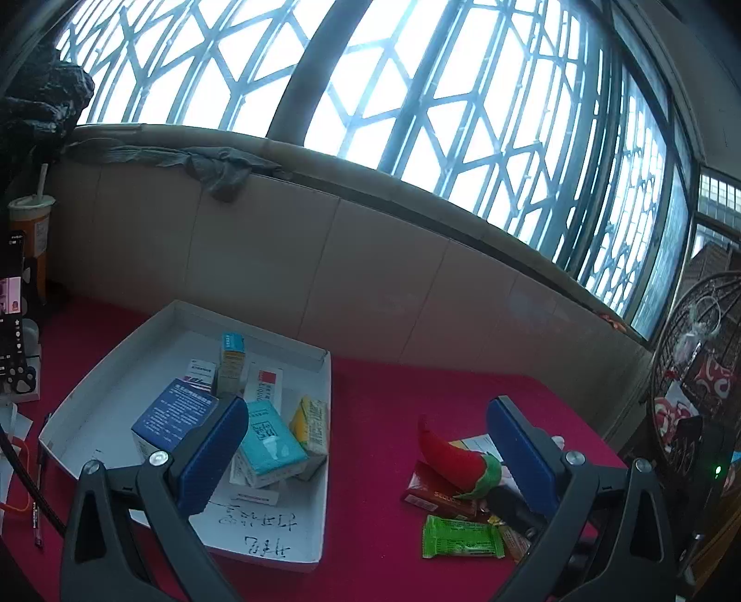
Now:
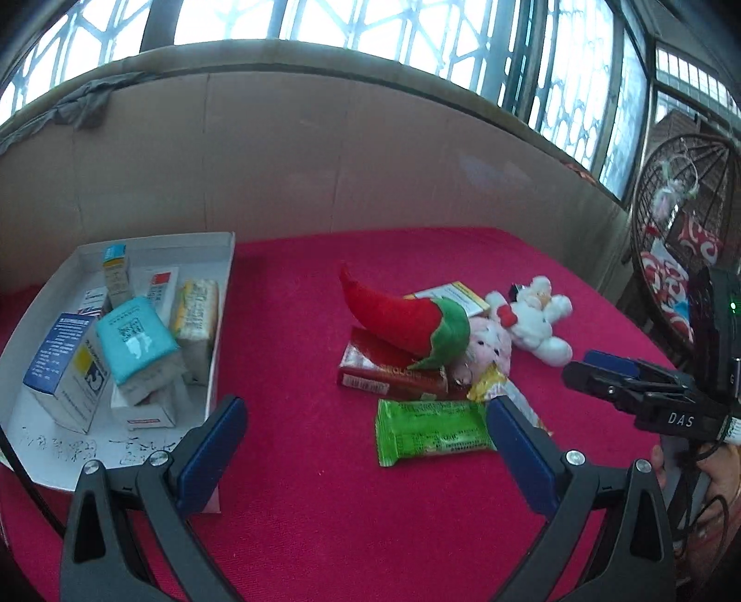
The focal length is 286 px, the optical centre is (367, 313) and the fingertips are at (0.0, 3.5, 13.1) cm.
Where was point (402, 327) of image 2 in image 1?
[457, 470]
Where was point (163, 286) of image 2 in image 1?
[270, 386]
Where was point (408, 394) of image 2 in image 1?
[449, 514]
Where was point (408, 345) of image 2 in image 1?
[458, 482]
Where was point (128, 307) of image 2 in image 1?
[257, 408]
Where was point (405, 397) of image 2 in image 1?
[446, 515]
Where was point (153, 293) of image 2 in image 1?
[261, 390]
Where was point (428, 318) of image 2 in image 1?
[476, 467]
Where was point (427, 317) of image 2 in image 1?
[476, 467]
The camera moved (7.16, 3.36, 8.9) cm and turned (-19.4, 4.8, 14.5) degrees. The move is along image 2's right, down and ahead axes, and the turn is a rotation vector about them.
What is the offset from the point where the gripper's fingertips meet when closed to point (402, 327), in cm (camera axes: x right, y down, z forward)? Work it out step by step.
Match in image 1: (457, 470)
Lens distortion: too large to triangulate
Depth ≈ 20.9 cm
Right of the camera = (x − centre x) × depth / focal length = (402 − 367) × 20.9 / 286 = 2.6 cm
Down from the camera = (y − centre y) × depth / focal length = (327 − 313) × 20.9 / 286 = 1.0 cm
Offset = (right, down, depth) − fingertips = (2.6, 1.0, 20.9) − (0.0, 3.5, 13.1) = (2.6, -2.5, 7.8) cm
Would closing now pinch that exact spot? no
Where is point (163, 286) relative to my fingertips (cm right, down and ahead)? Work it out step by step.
Match in image 1: (270, 386)
Lens distortion: too large to triangulate
Depth ≈ 22.4 cm
Right of the camera ≈ -19.7 cm
Down from the camera ≈ -2.6 cm
Offset = (right, down, depth) − fingertips = (-19.7, -2.6, 22.4) − (0.0, 3.5, 13.1) = (-19.7, -6.1, 9.3) cm
Would closing now pinch that exact spot? no
